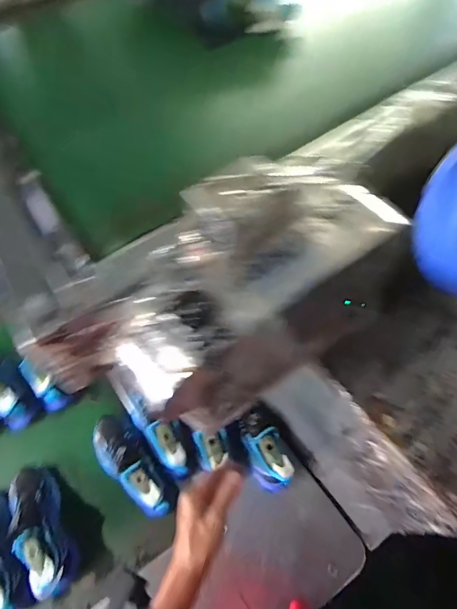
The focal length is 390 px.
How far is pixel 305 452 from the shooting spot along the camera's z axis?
785mm

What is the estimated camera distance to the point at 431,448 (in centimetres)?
45.6

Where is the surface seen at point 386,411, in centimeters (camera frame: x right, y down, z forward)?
(18.8, 12.7, 47.0)

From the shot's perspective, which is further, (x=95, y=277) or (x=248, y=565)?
(x=248, y=565)

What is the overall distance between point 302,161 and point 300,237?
90mm

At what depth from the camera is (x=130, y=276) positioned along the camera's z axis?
0.30 metres

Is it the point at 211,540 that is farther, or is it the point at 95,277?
the point at 211,540

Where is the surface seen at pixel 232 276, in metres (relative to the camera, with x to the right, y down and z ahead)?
(0.003, -0.021, 0.300)

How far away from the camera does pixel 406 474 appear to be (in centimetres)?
44.8

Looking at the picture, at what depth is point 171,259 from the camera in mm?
309

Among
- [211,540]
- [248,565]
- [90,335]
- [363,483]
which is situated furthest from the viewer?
[248,565]

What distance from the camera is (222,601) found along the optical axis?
724 mm

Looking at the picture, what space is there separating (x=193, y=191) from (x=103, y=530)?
777mm

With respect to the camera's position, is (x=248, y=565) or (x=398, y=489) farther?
(x=248, y=565)

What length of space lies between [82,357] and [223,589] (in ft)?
2.14

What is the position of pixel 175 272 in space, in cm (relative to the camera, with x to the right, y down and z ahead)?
(-4.1, -2.5, 30.6)

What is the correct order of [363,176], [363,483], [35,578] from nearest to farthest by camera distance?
[363,176], [363,483], [35,578]

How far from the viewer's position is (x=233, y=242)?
30.2 centimetres

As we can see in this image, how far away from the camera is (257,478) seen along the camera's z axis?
794 mm

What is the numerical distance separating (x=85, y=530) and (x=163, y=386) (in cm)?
68.3

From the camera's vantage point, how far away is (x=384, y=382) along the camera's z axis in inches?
19.13

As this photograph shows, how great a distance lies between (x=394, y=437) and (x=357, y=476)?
0.572 ft

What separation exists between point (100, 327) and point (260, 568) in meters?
0.68
